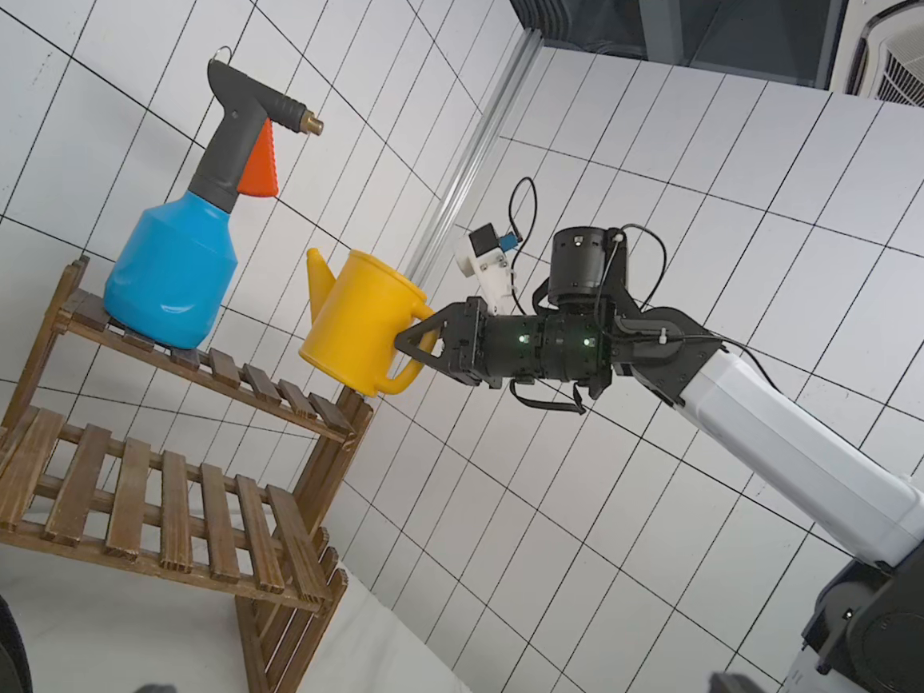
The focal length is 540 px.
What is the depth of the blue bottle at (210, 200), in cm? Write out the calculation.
Physical size ≈ 23.8 cm
Edges: (141, 333), (269, 88)
Size in the image = √((269 - 141)² + (333 - 88)²) = 276 px
Depth = focal length × physical size / size in the image = 540 × 23.8 / 276 = 46.6 cm
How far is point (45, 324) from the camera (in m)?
0.437
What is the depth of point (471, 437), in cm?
88.6
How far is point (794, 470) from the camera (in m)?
0.394
